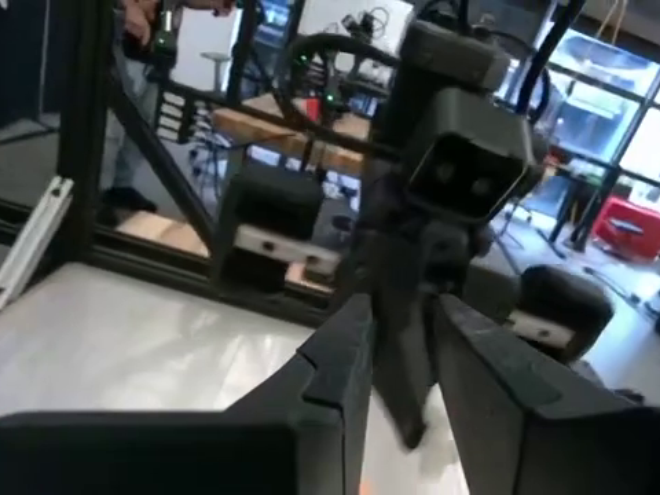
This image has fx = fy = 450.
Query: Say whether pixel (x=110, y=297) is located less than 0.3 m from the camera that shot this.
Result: No
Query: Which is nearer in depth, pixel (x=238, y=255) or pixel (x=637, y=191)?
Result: pixel (x=238, y=255)
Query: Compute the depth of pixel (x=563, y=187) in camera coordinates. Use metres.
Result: 4.22
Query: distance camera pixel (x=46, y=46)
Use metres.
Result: 2.97
